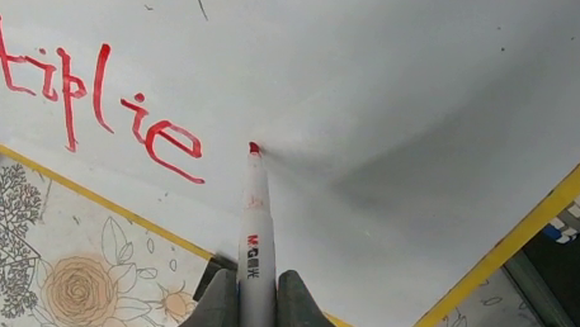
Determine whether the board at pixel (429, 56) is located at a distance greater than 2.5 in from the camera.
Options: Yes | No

Yes

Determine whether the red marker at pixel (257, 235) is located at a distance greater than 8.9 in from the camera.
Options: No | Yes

No

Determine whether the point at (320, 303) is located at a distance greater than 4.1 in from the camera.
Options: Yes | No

Yes

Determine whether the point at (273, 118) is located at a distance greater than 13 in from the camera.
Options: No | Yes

No

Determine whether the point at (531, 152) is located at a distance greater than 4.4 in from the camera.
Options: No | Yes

Yes

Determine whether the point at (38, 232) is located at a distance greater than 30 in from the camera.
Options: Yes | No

No

